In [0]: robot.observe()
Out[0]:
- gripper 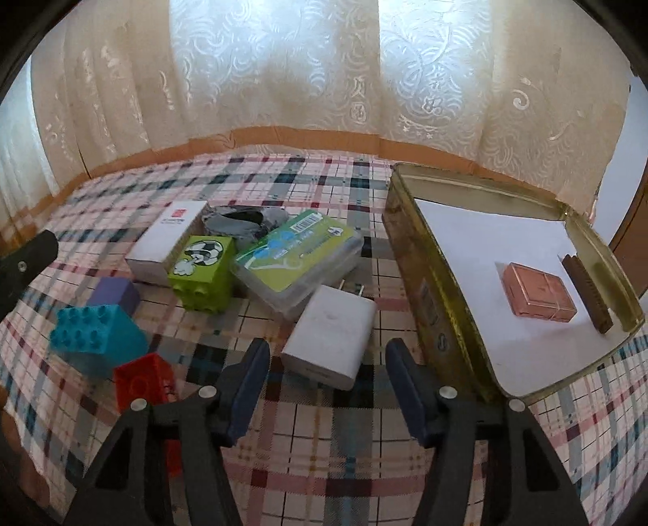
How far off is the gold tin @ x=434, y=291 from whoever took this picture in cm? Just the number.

12.3

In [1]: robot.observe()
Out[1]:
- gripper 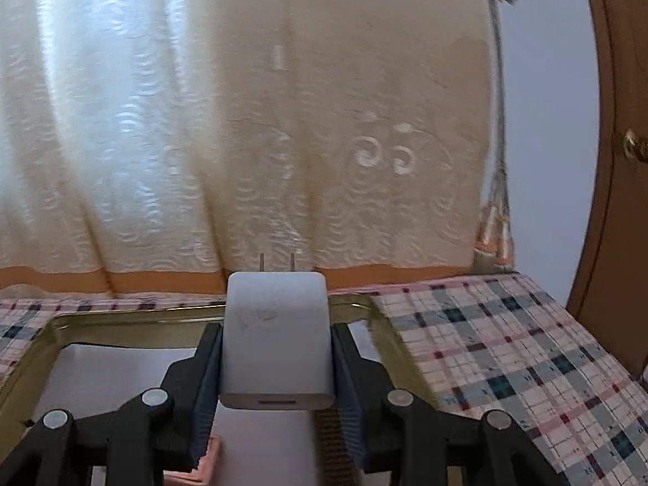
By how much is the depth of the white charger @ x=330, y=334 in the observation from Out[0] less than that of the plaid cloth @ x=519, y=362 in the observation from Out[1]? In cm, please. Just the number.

11.6

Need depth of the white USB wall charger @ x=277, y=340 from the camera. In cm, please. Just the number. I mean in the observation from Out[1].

10.6

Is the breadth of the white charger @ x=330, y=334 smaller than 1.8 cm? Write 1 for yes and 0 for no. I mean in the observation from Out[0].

0

